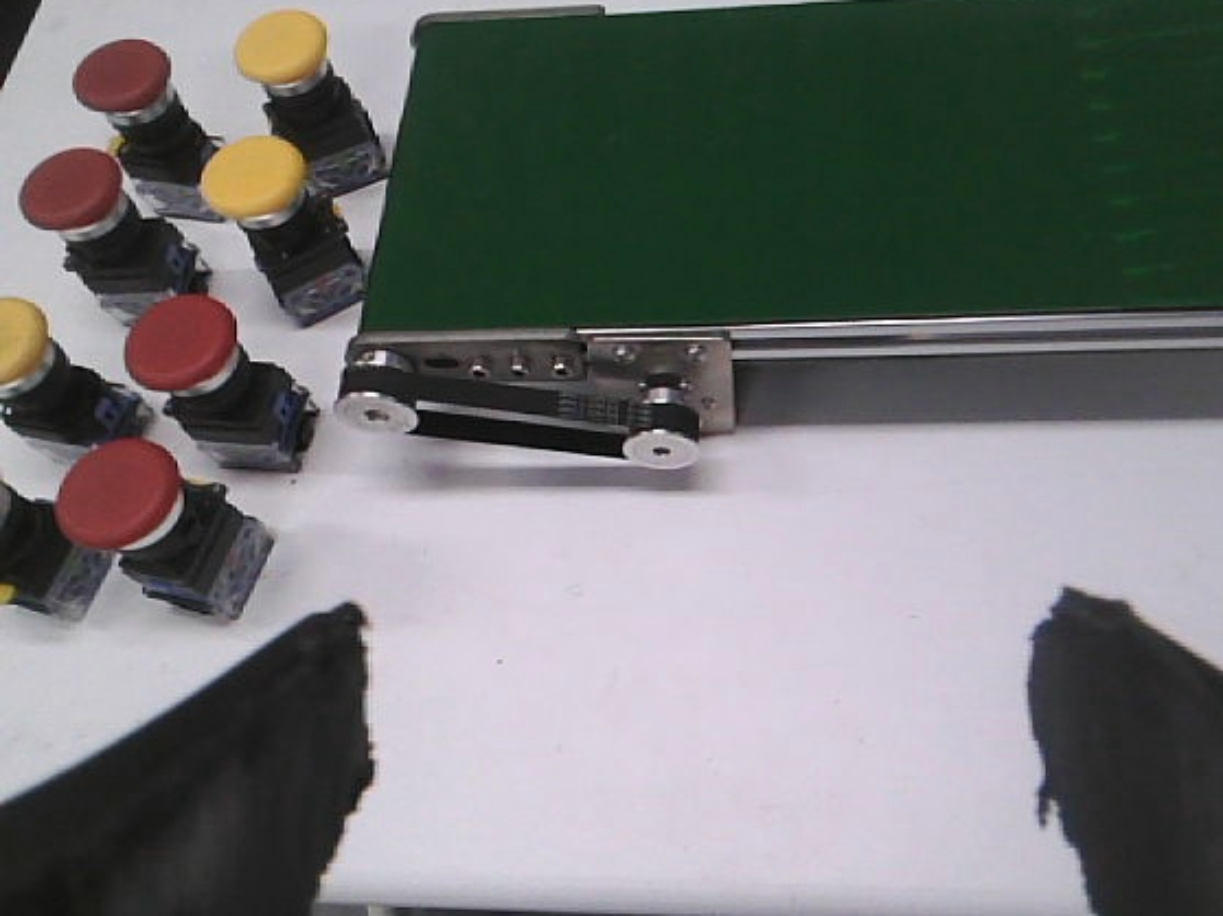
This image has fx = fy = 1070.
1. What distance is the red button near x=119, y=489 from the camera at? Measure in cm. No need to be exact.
It's about 34 cm away.
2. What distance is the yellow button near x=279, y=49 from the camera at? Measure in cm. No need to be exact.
It's about 43 cm away.
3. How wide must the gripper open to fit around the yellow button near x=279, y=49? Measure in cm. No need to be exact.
Just about 4 cm.
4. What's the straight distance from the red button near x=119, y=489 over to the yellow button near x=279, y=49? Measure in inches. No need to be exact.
8 in or so.
